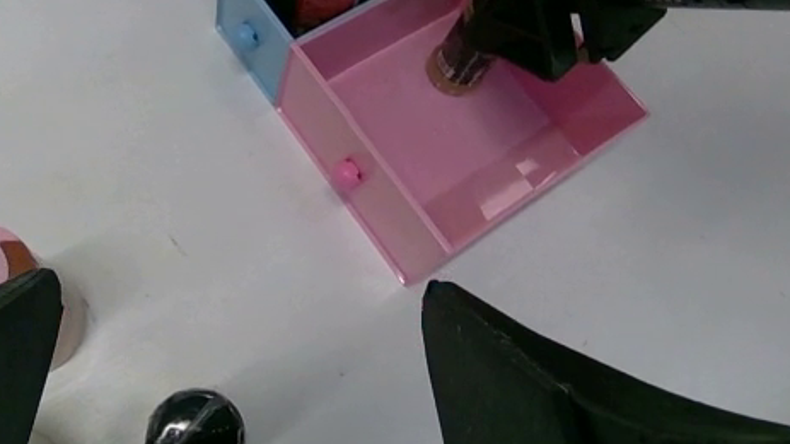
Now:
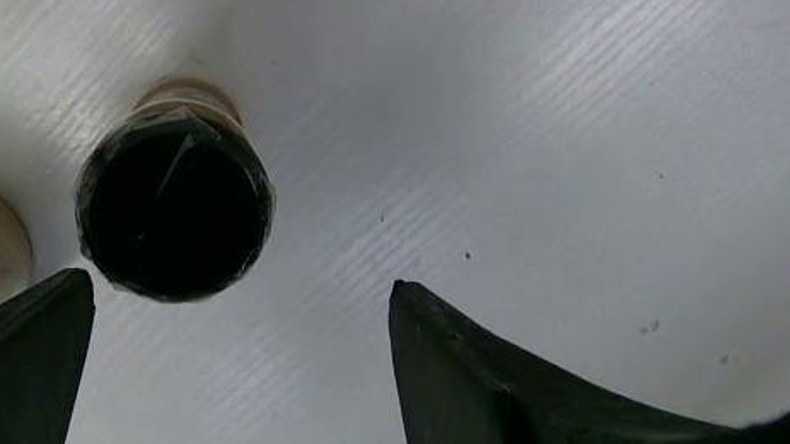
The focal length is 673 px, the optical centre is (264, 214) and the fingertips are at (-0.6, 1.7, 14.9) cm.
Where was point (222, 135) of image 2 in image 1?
[230, 403]
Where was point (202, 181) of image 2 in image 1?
[216, 420]
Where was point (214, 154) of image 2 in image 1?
[224, 411]
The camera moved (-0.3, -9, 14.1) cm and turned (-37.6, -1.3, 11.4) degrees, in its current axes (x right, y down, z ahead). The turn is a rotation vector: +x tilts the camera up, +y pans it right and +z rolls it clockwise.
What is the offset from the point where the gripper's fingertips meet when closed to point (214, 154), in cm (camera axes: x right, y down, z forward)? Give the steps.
Same point in image 1: (224, 411)
Lens distortion: small
Corrected for the turn = (224, 411) rotated by (37.6, 1.3, -11.4) degrees = (233, -42)
Parallax in y = -42 - 154 = -196 px
Pixels from centre = -42 - 214 = -256 px
Depth = (focal length · move down - pixels from centre · move ahead) / parallax = (673 · (-9) - (-256) · 14.1) / (-196) = (-6057 - (-3609.6)) / (-196) = -2447.4 / (-196) = 12.5 cm
Right of the camera = (x - centre x) · depth / focal length = (214 - 264) · 12.5 / 673 = -0.9 cm
Down from the camera = (y - centre y) · depth / focal length = (154 - 214) · 12.5 / 673 = -1.1 cm
From the fingertips = (right, down, depth) - fingertips = (-0.9, -1.1, 12.5) - (-0.6, 1.7, 14.9) = (-0.3, -2.8, -2.4) cm
Between the fingers? no
